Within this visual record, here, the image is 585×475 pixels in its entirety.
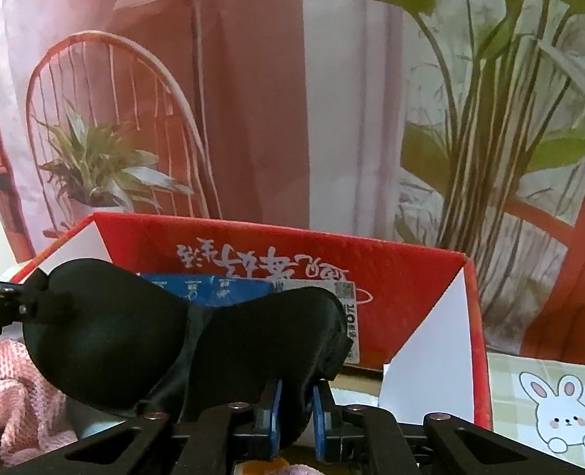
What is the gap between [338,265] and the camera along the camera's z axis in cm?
25.5

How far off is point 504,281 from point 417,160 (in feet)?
0.538

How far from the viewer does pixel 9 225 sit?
74.5cm

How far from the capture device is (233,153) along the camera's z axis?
40.6 centimetres

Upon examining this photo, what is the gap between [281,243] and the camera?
262 millimetres

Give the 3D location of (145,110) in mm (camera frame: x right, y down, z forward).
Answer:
(-171, -154, 411)

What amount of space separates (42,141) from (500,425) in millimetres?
721

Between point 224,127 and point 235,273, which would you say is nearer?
point 235,273

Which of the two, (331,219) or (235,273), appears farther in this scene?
(331,219)

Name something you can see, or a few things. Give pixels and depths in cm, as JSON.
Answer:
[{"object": "box", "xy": [473, 331], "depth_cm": 17.3}]

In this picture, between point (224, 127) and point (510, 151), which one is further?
point (224, 127)

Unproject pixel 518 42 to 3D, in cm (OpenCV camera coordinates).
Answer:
(18.7, -17.6, 25.3)

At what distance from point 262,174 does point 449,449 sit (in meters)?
0.369

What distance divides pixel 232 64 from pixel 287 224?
0.620 ft

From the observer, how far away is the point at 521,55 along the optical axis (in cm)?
25.9

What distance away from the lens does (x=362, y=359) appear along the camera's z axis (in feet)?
0.934

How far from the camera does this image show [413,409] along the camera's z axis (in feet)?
0.625

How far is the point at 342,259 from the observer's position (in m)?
0.253
